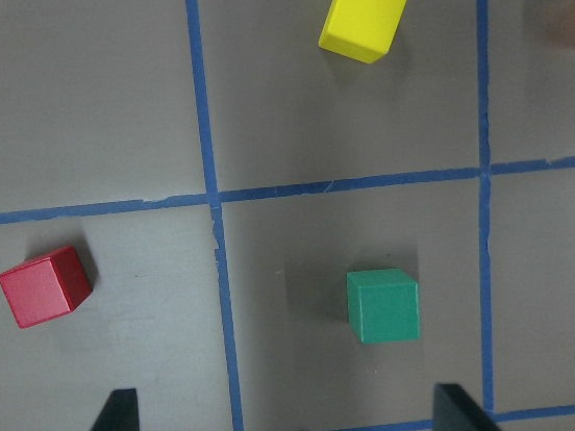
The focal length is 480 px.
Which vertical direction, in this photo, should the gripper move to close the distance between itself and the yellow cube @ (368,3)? Up
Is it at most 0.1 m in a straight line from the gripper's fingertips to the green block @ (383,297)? Nope
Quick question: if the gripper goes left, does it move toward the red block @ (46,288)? Yep
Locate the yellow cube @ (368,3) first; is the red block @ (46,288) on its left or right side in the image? Left
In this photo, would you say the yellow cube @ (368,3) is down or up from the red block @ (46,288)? Up
